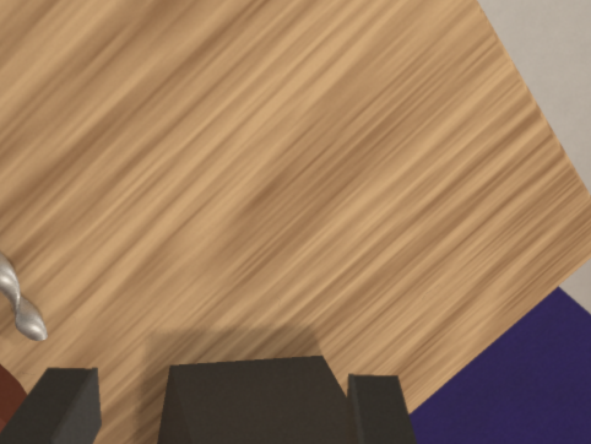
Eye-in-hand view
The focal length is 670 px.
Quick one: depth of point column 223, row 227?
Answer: 21.9 centimetres.
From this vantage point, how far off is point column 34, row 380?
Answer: 22.3 centimetres.
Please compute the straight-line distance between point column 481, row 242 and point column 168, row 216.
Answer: 12.5 centimetres.
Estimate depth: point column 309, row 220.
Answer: 23.0 centimetres.
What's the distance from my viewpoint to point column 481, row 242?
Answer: 26.4 centimetres.
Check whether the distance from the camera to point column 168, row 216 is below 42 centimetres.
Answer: Yes.
